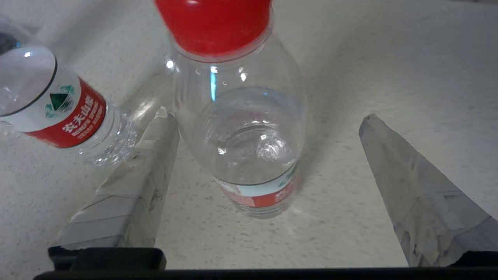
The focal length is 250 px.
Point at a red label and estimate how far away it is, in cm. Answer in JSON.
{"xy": [68, 133], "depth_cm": 20.2}
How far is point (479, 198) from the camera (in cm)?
21.3
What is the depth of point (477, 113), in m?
0.246
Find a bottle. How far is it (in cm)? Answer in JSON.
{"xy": [54, 109], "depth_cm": 18.4}
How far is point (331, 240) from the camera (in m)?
0.214
